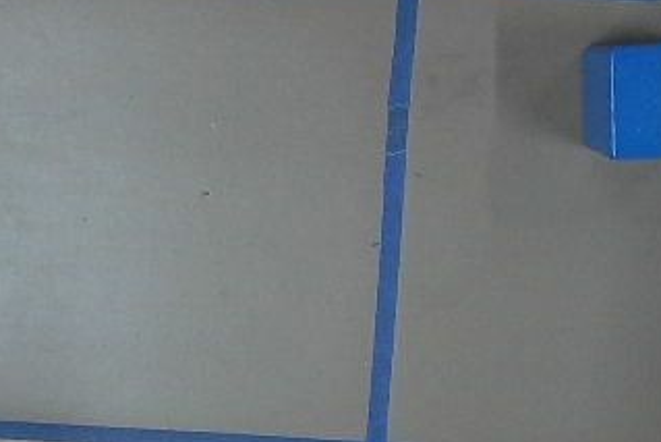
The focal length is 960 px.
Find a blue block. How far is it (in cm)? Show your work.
Position in the image: (653, 96)
Edge pixels: (654, 44), (654, 158)
Apparent span = 158 − 44 = 114 px
True span ≈ 4.9 cm
Distance = focal length × true span / apparent span = 960 × 4.9 / 114 = 41.3 cm
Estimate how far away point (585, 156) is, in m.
0.469
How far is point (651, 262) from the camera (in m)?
0.477
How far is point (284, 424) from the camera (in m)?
0.492
